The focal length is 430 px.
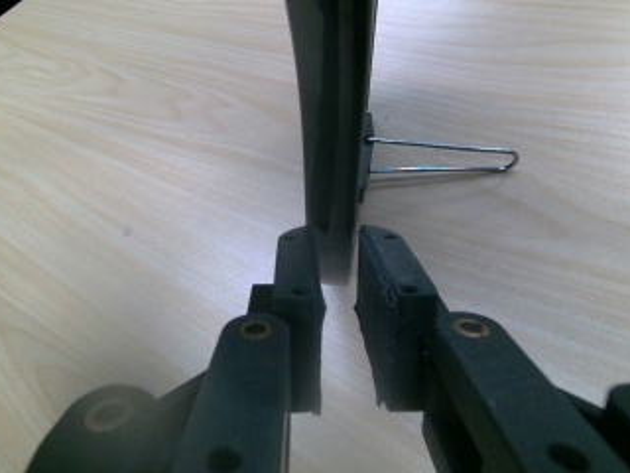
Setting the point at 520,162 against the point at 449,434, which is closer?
the point at 449,434

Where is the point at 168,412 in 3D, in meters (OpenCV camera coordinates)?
(-0.021, 0.025, 0.060)

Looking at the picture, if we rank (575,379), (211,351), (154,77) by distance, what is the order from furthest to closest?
(154,77)
(211,351)
(575,379)

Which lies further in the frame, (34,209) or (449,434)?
(34,209)

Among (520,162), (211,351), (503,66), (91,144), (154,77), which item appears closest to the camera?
(211,351)

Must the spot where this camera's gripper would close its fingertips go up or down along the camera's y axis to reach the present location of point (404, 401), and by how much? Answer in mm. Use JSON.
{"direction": "down", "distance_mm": 25}

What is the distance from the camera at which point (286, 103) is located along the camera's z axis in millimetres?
274

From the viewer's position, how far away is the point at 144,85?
12.74 inches

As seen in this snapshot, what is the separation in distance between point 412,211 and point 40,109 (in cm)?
31.5

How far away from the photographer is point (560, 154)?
8.25 inches

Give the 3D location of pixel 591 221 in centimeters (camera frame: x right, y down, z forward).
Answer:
(11.9, -0.6, 18.7)

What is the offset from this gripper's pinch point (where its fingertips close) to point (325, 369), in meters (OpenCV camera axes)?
(0.000, 0.048, 0.062)

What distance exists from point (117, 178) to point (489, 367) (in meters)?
0.264

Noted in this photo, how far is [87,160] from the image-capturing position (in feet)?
0.944

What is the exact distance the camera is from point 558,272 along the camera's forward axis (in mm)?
178

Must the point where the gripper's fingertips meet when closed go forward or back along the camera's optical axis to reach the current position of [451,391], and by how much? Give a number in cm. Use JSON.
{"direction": "back", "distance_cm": 4.7}

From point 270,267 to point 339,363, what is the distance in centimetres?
5.9

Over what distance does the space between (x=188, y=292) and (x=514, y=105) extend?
0.198 meters

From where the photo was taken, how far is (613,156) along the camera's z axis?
0.203 m

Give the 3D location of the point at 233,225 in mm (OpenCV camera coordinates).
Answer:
(-44, -6, 227)

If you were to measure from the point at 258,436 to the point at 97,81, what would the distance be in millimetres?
372

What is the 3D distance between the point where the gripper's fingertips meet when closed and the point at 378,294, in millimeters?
29

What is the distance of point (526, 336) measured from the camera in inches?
6.56

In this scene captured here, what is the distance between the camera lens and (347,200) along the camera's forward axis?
108mm

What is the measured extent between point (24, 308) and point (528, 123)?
0.940 ft

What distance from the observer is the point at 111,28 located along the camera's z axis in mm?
390

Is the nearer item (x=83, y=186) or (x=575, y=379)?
(x=575, y=379)
